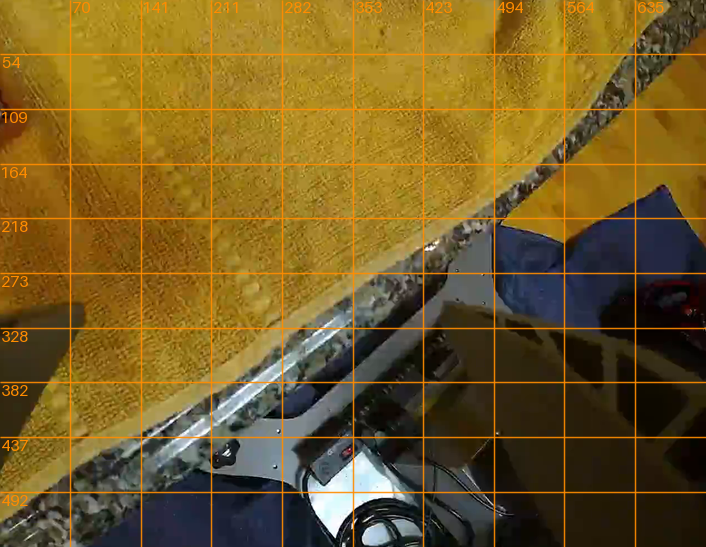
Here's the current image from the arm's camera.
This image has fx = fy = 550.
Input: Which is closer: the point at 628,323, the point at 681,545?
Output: the point at 681,545
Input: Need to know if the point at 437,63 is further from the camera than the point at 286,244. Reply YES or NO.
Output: YES
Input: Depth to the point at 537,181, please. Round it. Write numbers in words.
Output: twenty-five centimetres
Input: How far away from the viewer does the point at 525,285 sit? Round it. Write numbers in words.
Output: one hundred twenty centimetres
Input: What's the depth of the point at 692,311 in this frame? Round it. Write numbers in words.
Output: one hundred seven centimetres
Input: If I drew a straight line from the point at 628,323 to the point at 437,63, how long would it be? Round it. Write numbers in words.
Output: one hundred eighteen centimetres
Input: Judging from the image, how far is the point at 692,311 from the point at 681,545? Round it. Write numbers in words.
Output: one hundred eighteen centimetres
